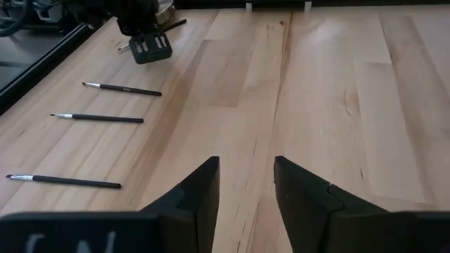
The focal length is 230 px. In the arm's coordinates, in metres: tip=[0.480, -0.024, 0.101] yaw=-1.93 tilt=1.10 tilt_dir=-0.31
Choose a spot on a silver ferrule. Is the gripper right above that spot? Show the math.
Silver ferrule: at (25, 178)
Spot straight below the gripper: (253, 238)
Gap right in the picture ≈ -0.248 m
Gap up in the picture ≈ 0.070 m
Picture right, in the arm's axes = (cos(yaw), sin(yaw)) = (cos(-1.93), sin(-1.93)) = (-0.352, -0.936)
Picture up, in the arm's axes = (-sin(yaw), cos(yaw)) = (0.936, -0.352)
Move = gap right × picture right + gap up × picture up = -0.248 × (-0.352, -0.936) + 0.070 × (0.936, -0.352) = (0.153, 0.207) m
Target = tip + move = (0.480, -0.024) + (0.153, 0.207) = (0.633, 0.183) m
Distance to move = √(0.153² + 0.207²) = 0.257 m
Lined up (within 0.02 m)? 0.257 ≥ 0.02, so no
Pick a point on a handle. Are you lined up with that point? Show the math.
Handle: at (99, 118)
Spot straight below the gripper: (253, 238)
Gap right in the picture ≈ -0.188 m
Gap up in the picture ≈ 0.151 m
Picture right, in the arm's axes = (cos(yaw), sin(yaw)) = (cos(-1.93), sin(-1.93)) = (-0.352, -0.936)
Picture up, in the arm's axes = (-sin(yaw), cos(yaw)) = (0.936, -0.352)
Move = gap right × picture right + gap up × picture up = -0.188 × (-0.352, -0.936) + 0.151 × (0.936, -0.352) = (0.208, 0.123) m
Target = tip + move = (0.480, -0.024) + (0.208, 0.123) = (0.688, 0.099) m
Distance to move = √(0.208² + 0.123²) = 0.242 m
Lined up (within 0.02 m)? 0.242 ≥ 0.02, so no
